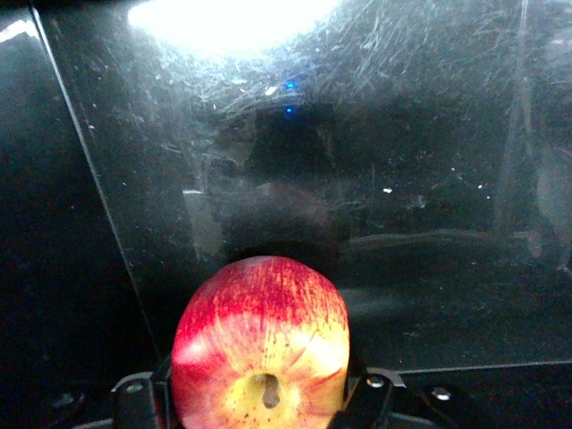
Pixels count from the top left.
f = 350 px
In terms of distance from the camera, by what margin does the point at (130, 263) exceed the apple at (260, 343), in cm? Digits only.
=> 7.5
Range to the point at (17, 315), in cm? Digits only.
=> 11.7
Range to the point at (29, 55), in cm? Digits only.
=> 13.4
